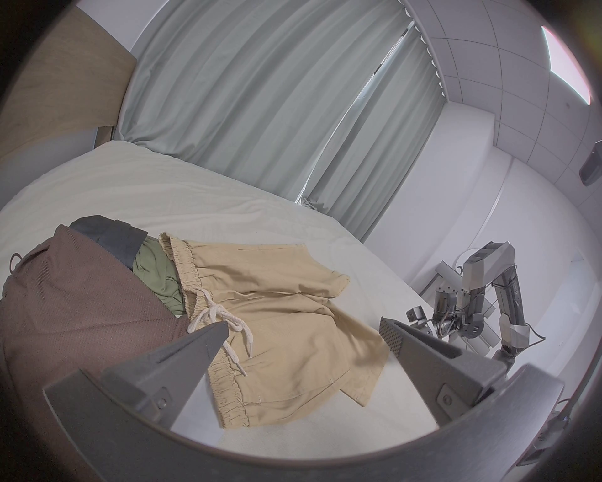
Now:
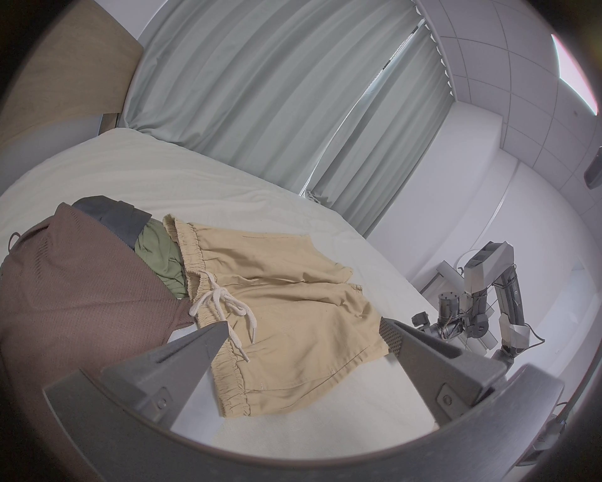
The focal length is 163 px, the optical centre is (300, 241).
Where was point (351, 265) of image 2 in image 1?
[349, 271]
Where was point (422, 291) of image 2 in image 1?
[421, 293]
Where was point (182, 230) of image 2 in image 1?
[177, 249]
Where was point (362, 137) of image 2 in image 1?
[356, 142]
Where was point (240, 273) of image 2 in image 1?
[236, 288]
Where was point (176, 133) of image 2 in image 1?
[171, 145]
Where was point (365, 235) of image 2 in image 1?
[362, 240]
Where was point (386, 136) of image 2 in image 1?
[380, 140]
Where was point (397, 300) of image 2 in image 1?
[396, 305]
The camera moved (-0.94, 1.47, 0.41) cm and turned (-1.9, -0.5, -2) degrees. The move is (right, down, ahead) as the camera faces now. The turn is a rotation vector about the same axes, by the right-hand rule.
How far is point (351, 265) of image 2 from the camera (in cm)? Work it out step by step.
Same point in image 1: (349, 271)
Lens distortion: small
Corrected for the turn = (349, 271) rotated by (1.9, 0.5, 2) degrees = (349, 267)
Shift in x = 349 - 351 = -2 px, too small to triangulate
Estimated depth: about 66.2 cm
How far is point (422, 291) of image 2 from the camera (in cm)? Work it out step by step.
Same point in image 1: (421, 293)
Lens distortion: too large to triangulate
Estimated depth: about 200.1 cm
